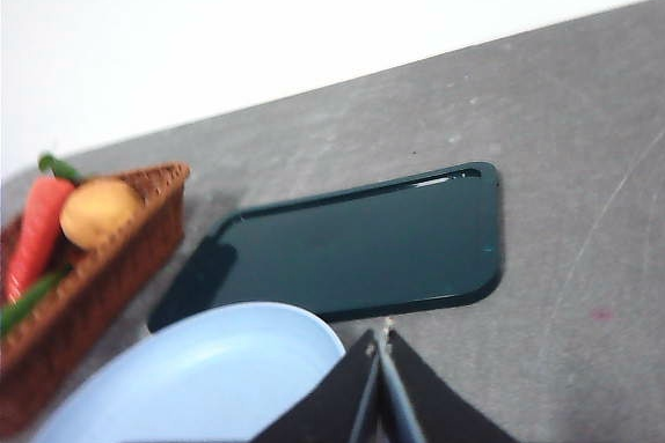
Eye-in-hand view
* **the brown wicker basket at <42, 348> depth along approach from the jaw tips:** 6.9in.
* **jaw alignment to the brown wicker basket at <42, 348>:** Left by 8.5in, then down by 4.5in.
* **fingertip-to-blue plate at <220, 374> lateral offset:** Left by 4.0in.
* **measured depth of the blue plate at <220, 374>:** 13.3in.
